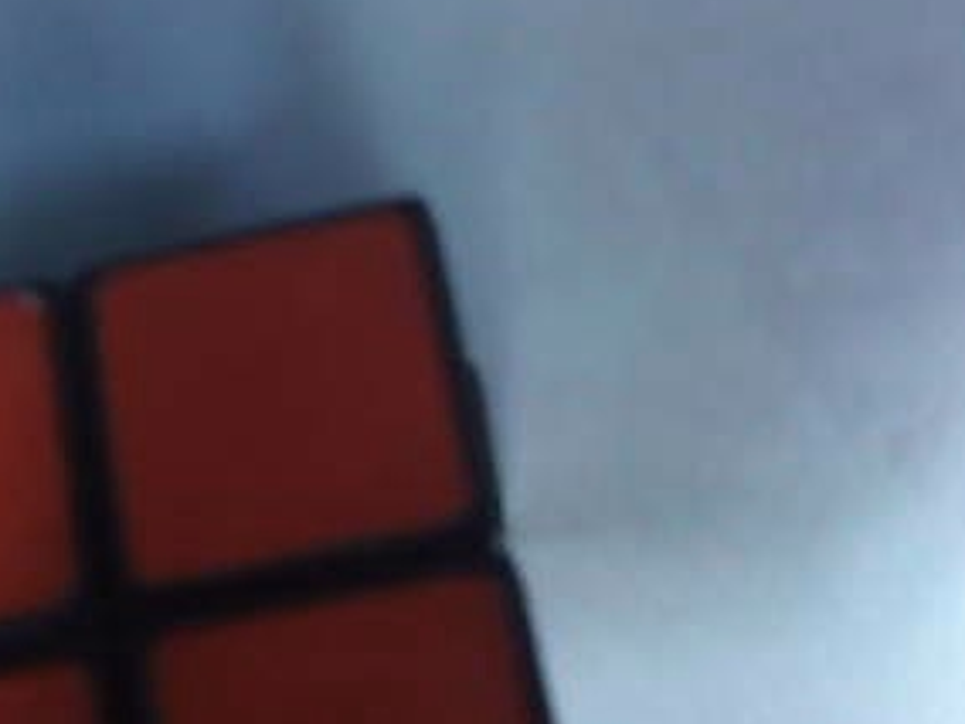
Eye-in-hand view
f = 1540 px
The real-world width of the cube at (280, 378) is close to 19 mm.
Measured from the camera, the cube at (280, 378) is 81 mm away.
